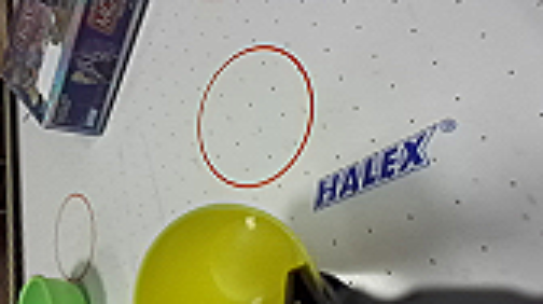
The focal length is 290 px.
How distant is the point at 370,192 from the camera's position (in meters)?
0.19

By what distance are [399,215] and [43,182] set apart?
23.43 inches

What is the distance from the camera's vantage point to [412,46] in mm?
184

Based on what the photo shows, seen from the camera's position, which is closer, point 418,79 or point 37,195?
point 418,79

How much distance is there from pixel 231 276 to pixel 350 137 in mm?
120

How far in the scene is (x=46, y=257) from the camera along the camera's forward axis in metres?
0.48

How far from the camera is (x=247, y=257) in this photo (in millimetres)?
177

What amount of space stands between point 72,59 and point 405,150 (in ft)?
1.25

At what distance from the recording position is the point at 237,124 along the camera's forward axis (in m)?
0.27

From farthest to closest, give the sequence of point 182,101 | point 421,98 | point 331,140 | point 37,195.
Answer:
point 37,195 → point 182,101 → point 331,140 → point 421,98

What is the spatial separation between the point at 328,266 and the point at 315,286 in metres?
0.10

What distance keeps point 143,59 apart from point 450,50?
33.8 centimetres

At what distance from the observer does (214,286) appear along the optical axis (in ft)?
0.59

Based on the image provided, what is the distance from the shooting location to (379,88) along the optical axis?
0.636 feet

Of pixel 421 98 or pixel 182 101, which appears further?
pixel 182 101

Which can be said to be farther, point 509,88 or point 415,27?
point 415,27

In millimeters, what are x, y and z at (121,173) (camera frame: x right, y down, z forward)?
(-191, 27, 373)

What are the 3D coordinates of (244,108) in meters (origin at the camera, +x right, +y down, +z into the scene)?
(-0.024, -0.039, 0.263)

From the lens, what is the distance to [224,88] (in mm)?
280

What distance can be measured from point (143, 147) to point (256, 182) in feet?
0.58

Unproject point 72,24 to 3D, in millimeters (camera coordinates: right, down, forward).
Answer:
(-231, -149, 340)

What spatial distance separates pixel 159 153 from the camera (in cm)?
33.0

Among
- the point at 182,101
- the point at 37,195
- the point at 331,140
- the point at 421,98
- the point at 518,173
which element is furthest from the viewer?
the point at 37,195
